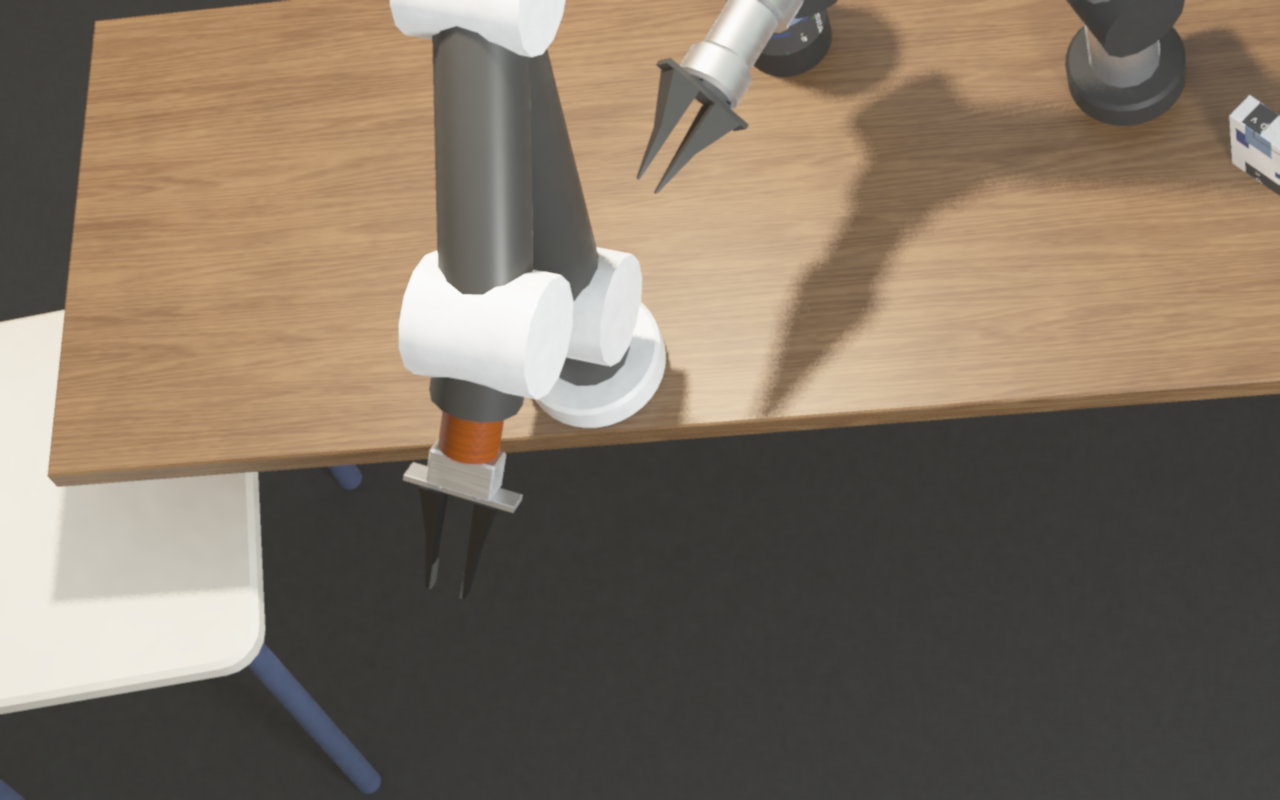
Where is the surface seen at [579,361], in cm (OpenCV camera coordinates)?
(-5.5, -3.5, 278.1)

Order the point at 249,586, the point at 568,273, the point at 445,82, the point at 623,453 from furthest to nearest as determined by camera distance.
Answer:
the point at 623,453
the point at 249,586
the point at 568,273
the point at 445,82

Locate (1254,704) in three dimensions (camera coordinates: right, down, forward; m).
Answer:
(0.658, 0.326, 3.252)

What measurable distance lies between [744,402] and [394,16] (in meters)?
0.592

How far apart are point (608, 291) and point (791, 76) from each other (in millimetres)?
393

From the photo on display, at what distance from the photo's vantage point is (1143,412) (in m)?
3.424

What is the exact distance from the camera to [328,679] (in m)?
3.487

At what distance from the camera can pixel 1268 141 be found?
107.58 inches

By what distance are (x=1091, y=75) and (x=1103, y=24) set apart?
147mm

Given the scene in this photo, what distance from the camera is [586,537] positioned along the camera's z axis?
11.477ft

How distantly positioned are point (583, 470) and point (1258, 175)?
1.011m

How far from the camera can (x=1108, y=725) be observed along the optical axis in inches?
128.93

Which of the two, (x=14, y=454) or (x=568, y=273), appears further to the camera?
(x=14, y=454)

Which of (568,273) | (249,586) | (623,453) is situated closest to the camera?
(568,273)

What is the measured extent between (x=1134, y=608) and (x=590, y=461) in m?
0.655

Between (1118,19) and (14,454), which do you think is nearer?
(1118,19)

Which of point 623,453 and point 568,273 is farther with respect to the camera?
point 623,453

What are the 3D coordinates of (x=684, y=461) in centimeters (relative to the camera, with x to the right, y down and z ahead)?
(5.1, 7.1, 351.4)

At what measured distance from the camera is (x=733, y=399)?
9.284 ft

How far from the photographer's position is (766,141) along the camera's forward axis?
9.655 ft

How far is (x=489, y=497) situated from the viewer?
2.546 meters

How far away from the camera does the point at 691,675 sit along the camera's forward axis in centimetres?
339.8

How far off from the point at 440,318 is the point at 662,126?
30.9 centimetres
